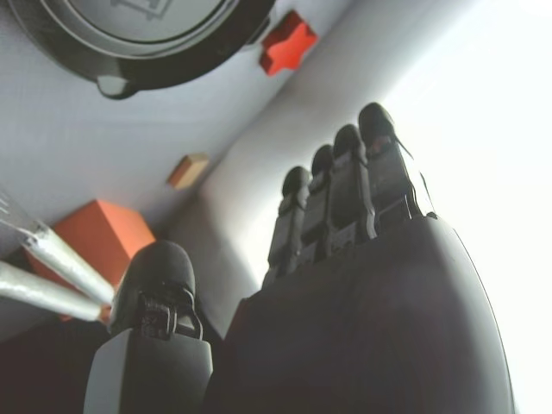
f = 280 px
### Looking at this photo, is the surface at (274,108) farther from the camera than the surface at (522,103)?
[1] No
[2] Yes
2

### Estimate depth: the surface at (121,252).
[1] 157 mm
[2] 312 mm
2

### Is the surface at (423,147) out past 200 mm from the camera?
[1] Yes
[2] No
1

### Quick one: depth of the surface at (435,153)?
[1] 1058 mm
[2] 566 mm
[3] 303 mm
[4] 162 mm
3

### For the surface at (179,44) and the surface at (501,100), which is farther from the camera?
[1] the surface at (501,100)
[2] the surface at (179,44)
1

